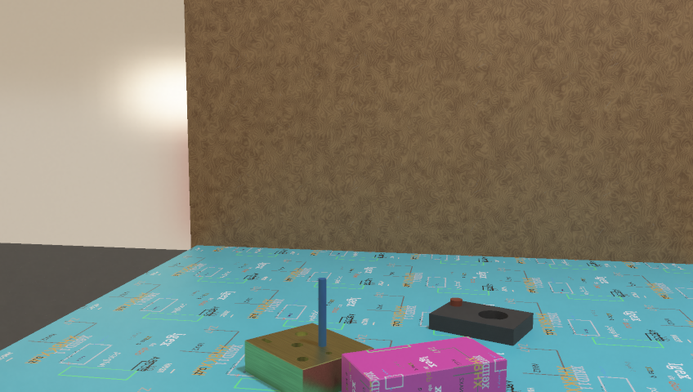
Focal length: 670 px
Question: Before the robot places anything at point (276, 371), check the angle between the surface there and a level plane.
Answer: 90°.

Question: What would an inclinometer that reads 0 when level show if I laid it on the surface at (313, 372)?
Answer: 90°.

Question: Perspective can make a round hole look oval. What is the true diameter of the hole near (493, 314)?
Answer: 35 mm.

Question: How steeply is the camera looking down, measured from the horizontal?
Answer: 8°.

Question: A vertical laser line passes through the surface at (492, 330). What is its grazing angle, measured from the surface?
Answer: 1°.

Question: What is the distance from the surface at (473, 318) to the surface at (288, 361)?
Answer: 254 mm.

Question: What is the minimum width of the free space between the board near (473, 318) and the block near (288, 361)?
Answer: 148 mm.

